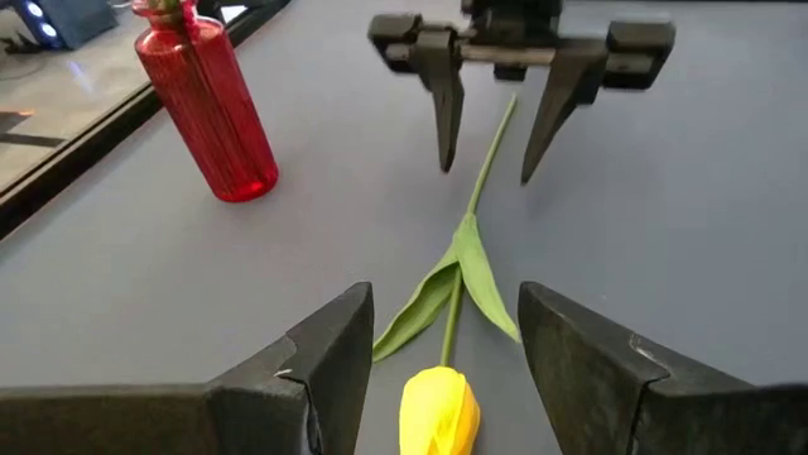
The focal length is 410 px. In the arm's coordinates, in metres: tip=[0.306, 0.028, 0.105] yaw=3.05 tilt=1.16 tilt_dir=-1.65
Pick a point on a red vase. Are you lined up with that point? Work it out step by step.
Red vase: pixel (183, 48)
Spot straight below the gripper: (442, 425)
Gap right in the picture ~ -0.139 m
Gap up in the picture ~ 0.175 m
Picture right, in the arm's axes = (cos(yaw), sin(yaw)) = (cos(3.05), sin(3.05)) = (-0.996, 0.091)
Picture up, in the arm's axes = (-sin(yaw), cos(yaw)) = (-0.091, -0.996)
Move = gap right * picture right + gap up * picture up = -0.139 * (-0.996, 0.091) + 0.175 * (-0.091, -0.996) = (0.123, -0.187) m
New position = tip + move = (0.306, 0.028) + (0.123, -0.187) = (0.429, -0.159) m
Length of the move = sqrt(0.123**2 + (-0.187)**2) = 0.224 m
Lined up (within 0.02 m)? 0.224 >= 0.02, so no
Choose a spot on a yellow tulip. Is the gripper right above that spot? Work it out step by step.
Yellow tulip: pixel (438, 416)
Spot straight below the gripper: (442, 425)
Gap right in the picture ~ -0.001 m
Gap up in the picture ~ 0.003 m
Picture right, in the arm's axes = (cos(yaw), sin(yaw)) = (cos(3.05), sin(3.05)) = (-0.996, 0.091)
Picture up, in the arm's axes = (-sin(yaw), cos(yaw)) = (-0.091, -0.996)
Move = gap right * picture right + gap up * picture up = -0.001 * (-0.996, 0.091) + 0.003 * (-0.091, -0.996) = (0.001, -0.003) m
New position = tip + move = (0.306, 0.028) + (0.001, -0.003) = (0.307, 0.025) m
Length of the move = sqrt(0.001**2 + (-0.003)**2) = 0.003 m
Lined up (within 0.02 m)? 0.003 < 0.02, so yes
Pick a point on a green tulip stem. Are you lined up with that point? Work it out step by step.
Green tulip stem: pixel (456, 297)
Spot straight below the gripper: (442, 425)
Gap right in the picture ~ 0.013 m
Gap up in the picture ~ 0.079 m
Picture right, in the arm's axes = (cos(yaw), sin(yaw)) = (cos(3.05), sin(3.05)) = (-0.996, 0.091)
Picture up, in the arm's axes = (-sin(yaw), cos(yaw)) = (-0.091, -0.996)
Move = gap right * picture right + gap up * picture up = 0.013 * (-0.996, 0.091) + 0.079 * (-0.091, -0.996) = (-0.020, -0.078) m
New position = tip + move = (0.306, 0.028) + (-0.020, -0.078) = (0.286, -0.050) m
Length of the move = sqrt((-0.020)**2 + (-0.078)**2) = 0.081 m
Lined up (within 0.02 m)? 0.081 >= 0.02, so no
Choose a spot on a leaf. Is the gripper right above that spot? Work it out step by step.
Leaf: pixel (477, 277)
Spot straight below the gripper: (442, 425)
Gap right in the picture ~ 0.026 m
Gap up in the picture ~ 0.087 m
Picture right, in the arm's axes = (cos(yaw), sin(yaw)) = (cos(3.05), sin(3.05)) = (-0.996, 0.091)
Picture up, in the arm's axes = (-sin(yaw), cos(yaw)) = (-0.091, -0.996)
Move = gap right * picture right + gap up * picture up = 0.026 * (-0.996, 0.091) + 0.087 * (-0.091, -0.996) = (-0.034, -0.084) m
New position = tip + move = (0.306, 0.028) + (-0.034, -0.084) = (0.272, -0.056) m
Length of the move = sqrt((-0.034)**2 + (-0.084)**2) = 0.091 m
Lined up (within 0.02 m)? 0.091 >= 0.02, so no
